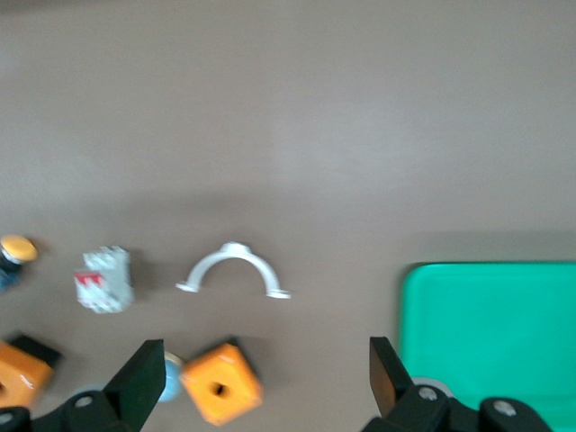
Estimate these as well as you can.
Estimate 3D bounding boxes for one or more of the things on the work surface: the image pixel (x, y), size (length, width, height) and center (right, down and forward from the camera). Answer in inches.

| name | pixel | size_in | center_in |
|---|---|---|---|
| orange block | [221, 383] | [3.5, 3.4, 2.6] | [-3.5, 9.0, 19.5] |

